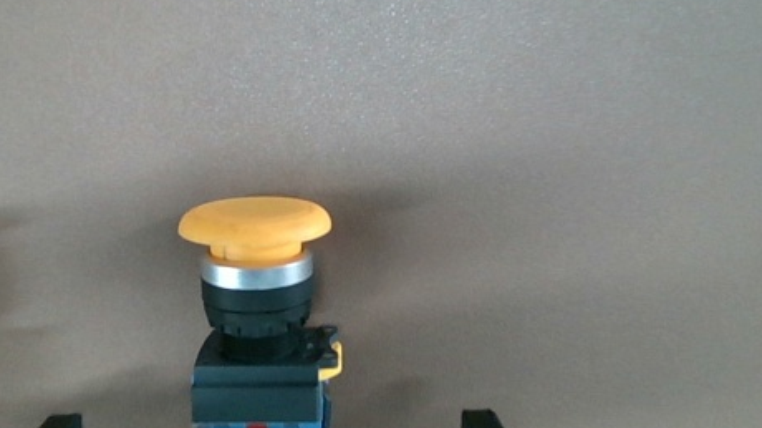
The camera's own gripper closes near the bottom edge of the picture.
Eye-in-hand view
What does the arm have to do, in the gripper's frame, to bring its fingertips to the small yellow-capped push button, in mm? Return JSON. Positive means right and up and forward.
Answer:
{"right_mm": -3, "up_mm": 51, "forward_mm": -3}
